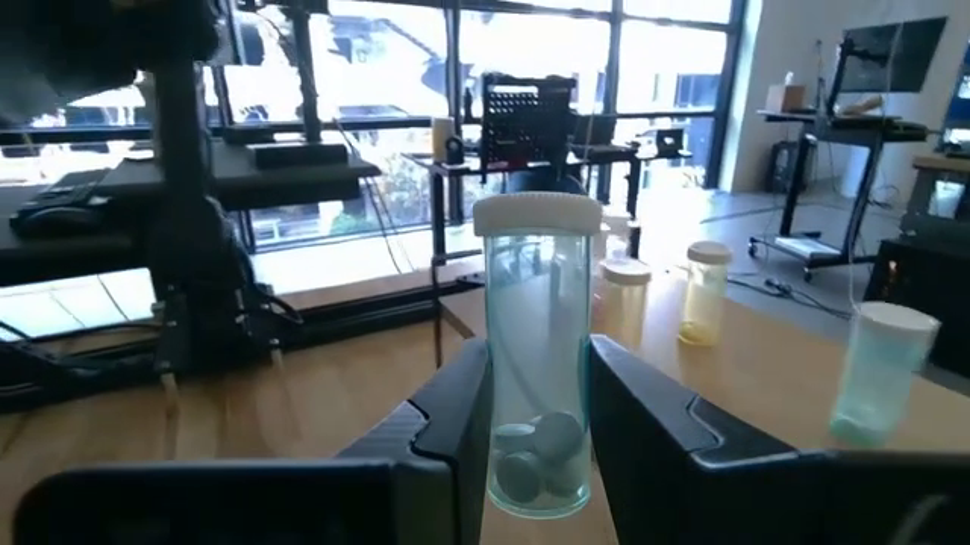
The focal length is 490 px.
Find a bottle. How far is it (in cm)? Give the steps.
Location: (543, 224)
Endpoints: (537, 193), (537, 516)
Size in pixels = 516 - 193 = 323 px
Real size ~ 6.3 cm
Depth = focal length * real size / size in pixels = 490 * 6.3 / 323 = 9.6 cm
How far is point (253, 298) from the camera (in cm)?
60.6
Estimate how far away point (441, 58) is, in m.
3.553
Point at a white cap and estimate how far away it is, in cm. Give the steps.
Location: (708, 252)
Endpoints: (688, 252), (729, 252)
Size in pixels = 729 - 688 = 41 px
Real size ~ 2.4 cm
Depth = focal length * real size / size in pixels = 490 * 2.4 / 41 = 28.7 cm
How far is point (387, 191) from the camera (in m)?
3.698
